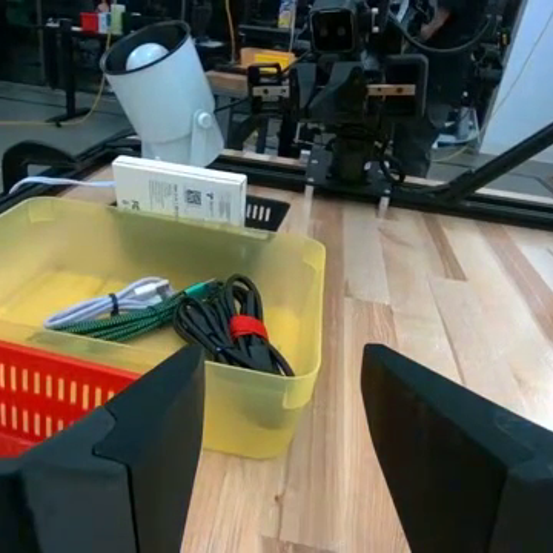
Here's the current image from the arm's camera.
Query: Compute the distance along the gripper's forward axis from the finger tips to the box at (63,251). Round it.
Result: Something like 33 centimetres.
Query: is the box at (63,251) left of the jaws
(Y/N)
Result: Y
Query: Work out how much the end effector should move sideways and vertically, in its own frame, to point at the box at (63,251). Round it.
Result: Go 17 centimetres to the left and 7 centimetres down.
